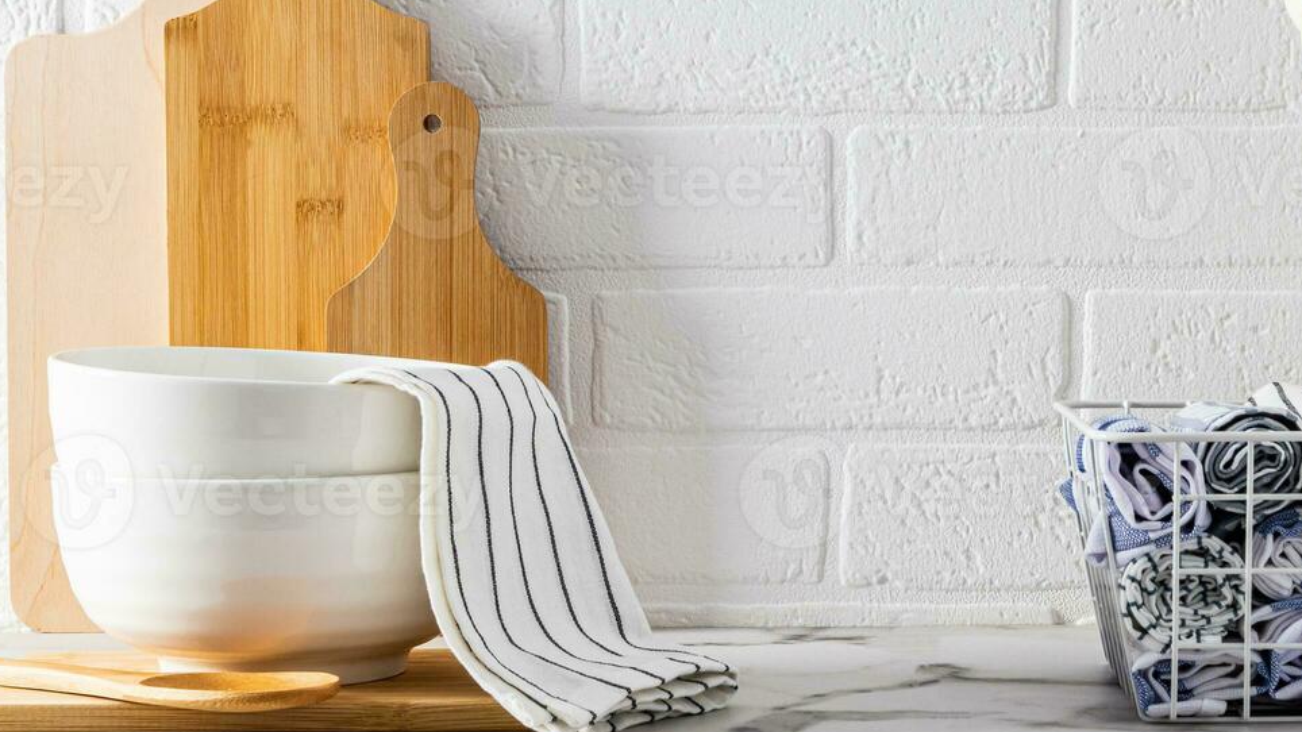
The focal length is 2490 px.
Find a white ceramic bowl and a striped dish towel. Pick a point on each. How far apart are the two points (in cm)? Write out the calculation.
White ceramic bowl: at (228, 413), depth ≈ 97.4 cm
Striped dish towel: at (534, 562), depth ≈ 104.1 cm
Gap in the image plane ≈ 12.9 cm
Depth gap = 104.1 - 97.4 = 6.7 cm
Total distance = sqrt(gap in the image plane^2 + depth gap^2) = sqrt(12.9^2 + 6.7^2) = 14.5 cm
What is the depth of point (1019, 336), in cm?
120.2
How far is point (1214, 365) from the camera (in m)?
1.202
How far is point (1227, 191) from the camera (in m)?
1.205
